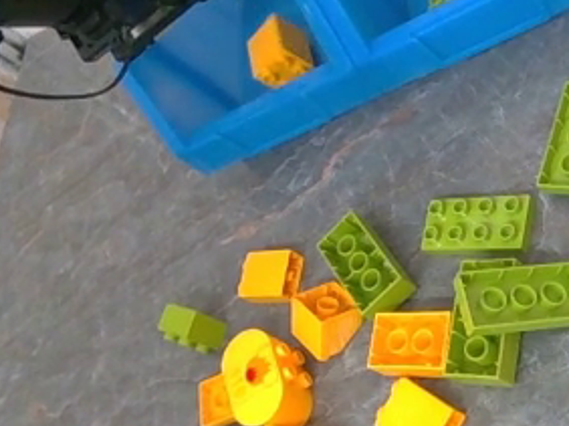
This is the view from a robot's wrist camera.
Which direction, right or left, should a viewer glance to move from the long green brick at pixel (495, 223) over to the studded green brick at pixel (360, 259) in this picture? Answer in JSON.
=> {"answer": "left"}
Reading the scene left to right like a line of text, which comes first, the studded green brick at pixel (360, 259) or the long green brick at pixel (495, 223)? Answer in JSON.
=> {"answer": "the studded green brick"}
